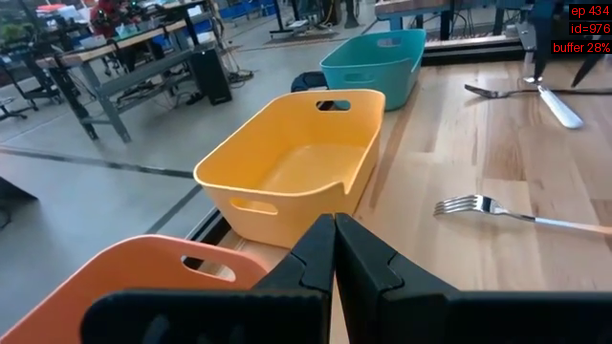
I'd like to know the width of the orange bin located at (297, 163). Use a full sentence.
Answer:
The orange bin located at (297, 163) is roughly 8.2 in across.
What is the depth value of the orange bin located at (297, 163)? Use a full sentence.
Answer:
The range from the camera to the orange bin located at (297, 163) is 15.8 in.
